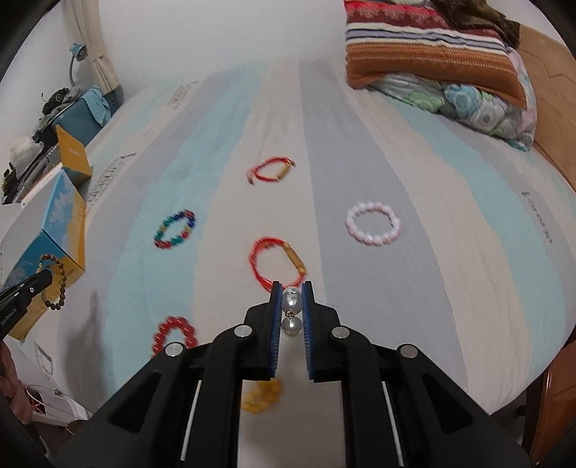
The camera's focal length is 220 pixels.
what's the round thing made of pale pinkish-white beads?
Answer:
a beaded bracelet
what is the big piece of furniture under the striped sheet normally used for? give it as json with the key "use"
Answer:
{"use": "sleeping"}
In this picture, how far from the camera is the spot at (161,89) (centimetres)?
Answer:
~79.6 centimeters
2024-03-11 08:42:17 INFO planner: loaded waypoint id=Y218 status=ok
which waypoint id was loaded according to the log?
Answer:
Y218
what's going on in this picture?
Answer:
a dark gripper reaches over a bed with a pastel striped sheet, where several beaded bracelets and bands are scattered and folded bedding is stacked at the far end.
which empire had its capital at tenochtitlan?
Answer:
the aztec empire had its capital at tenochtitlan.
